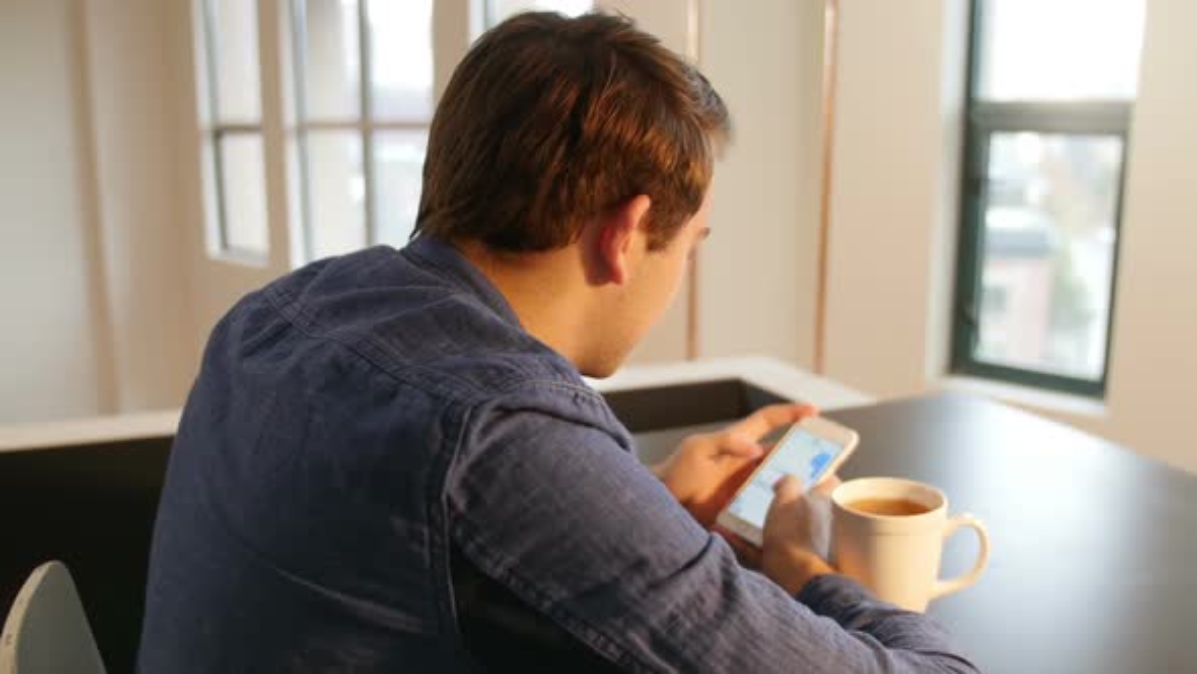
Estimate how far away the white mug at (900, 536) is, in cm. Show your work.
Endpoints: (829, 544), (990, 544)
Physical span: about 12.5 cm
Span in the image = 990 - 829 = 161 px
Focal length: about 1040 px
Depth = focal length * physical span / span in the image = 1040 * 12.5 / 161 = 80.7 cm
